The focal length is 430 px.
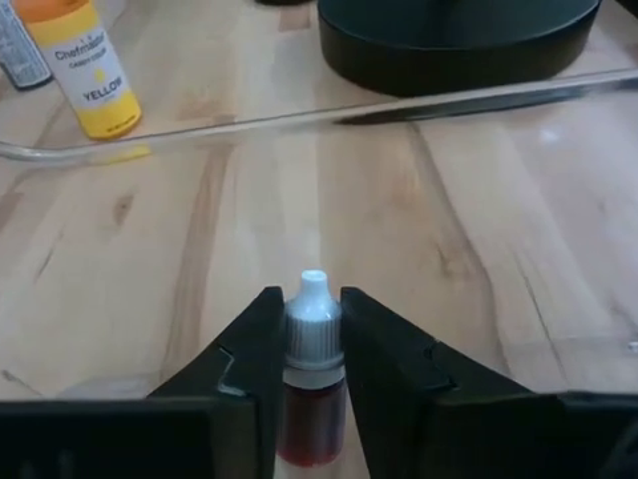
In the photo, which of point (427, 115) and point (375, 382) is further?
point (427, 115)

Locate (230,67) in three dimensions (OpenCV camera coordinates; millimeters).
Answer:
(-58, -112, 276)

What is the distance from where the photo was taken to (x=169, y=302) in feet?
0.522

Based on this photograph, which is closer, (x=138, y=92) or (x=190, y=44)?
(x=138, y=92)

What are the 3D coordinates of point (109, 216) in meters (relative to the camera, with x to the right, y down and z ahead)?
(-0.098, -0.011, 0.194)

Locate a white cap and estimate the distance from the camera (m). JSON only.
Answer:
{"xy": [314, 327], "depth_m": 0.100}

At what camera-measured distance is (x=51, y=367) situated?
0.145 metres

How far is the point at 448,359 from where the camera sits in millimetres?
70

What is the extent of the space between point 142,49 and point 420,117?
0.217m

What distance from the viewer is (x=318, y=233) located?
6.88 inches

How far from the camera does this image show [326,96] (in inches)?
9.45

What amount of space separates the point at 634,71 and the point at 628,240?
4.53 inches

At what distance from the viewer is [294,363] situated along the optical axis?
101mm

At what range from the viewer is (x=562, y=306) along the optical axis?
145 mm

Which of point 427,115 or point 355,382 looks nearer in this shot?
point 355,382

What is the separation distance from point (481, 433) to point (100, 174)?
0.719 ft

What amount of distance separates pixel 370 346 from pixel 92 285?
13.3 centimetres

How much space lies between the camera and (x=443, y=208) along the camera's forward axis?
0.583 feet
